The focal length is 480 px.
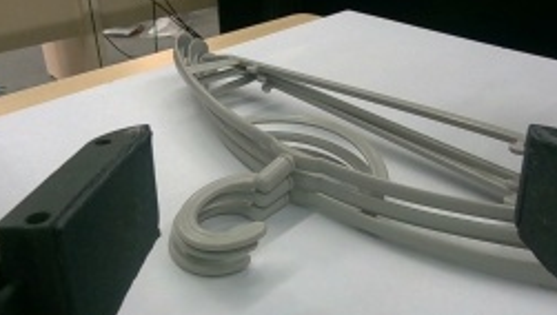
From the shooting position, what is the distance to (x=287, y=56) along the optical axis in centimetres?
56.4

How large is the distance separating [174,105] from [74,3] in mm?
1424

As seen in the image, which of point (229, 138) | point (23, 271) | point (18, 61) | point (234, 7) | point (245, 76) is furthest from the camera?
point (18, 61)

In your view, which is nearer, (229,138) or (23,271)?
(23,271)

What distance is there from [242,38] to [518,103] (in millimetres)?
372

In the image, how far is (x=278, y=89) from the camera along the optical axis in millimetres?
444

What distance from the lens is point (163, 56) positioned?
1.998ft

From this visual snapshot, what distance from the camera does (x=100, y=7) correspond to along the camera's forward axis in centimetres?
170.9

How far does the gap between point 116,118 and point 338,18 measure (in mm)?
386

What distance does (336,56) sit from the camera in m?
0.56

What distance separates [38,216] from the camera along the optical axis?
0.07m

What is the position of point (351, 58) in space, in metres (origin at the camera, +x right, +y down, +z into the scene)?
(0.086, -0.116, 0.555)

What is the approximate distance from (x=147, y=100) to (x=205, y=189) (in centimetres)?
19.9

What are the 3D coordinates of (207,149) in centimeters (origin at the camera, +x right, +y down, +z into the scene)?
(-5.7, -0.7, 39.1)

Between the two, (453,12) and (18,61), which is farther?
(18,61)

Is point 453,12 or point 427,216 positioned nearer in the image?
point 427,216

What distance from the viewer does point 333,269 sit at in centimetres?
28.1

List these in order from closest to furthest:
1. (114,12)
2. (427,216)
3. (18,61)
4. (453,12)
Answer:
1. (427,216)
2. (453,12)
3. (114,12)
4. (18,61)

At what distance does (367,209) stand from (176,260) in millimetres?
119

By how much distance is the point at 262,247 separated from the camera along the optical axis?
0.30 m

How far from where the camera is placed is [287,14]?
1.52 m

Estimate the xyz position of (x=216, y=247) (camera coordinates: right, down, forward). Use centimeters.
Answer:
(-3.3, 4.8, 26.7)

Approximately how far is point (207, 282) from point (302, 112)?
0.696 ft
